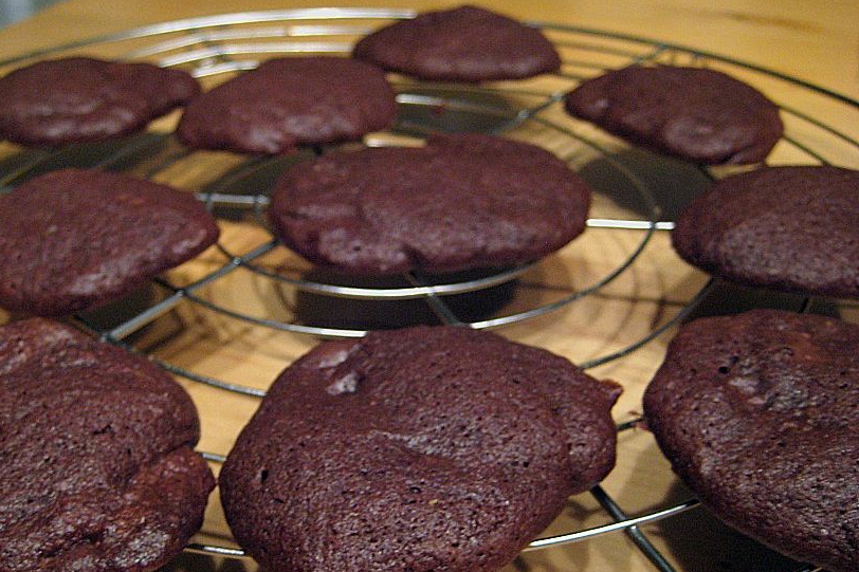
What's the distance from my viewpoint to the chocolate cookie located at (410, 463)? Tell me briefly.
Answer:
Looking through the camera, the chocolate cookie located at (410, 463) is about 25.1 cm away.
